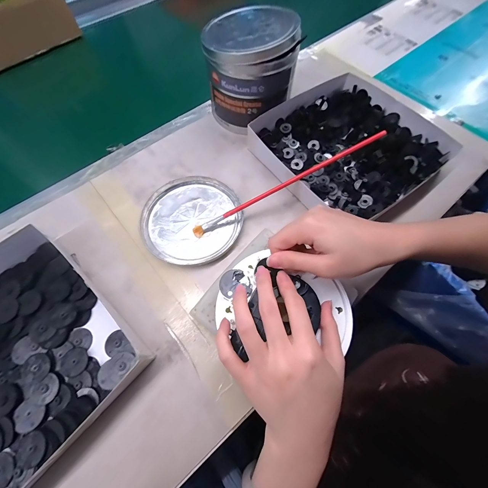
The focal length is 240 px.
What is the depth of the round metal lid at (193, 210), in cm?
30.9
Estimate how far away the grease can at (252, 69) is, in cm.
34.7
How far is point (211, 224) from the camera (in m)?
0.28
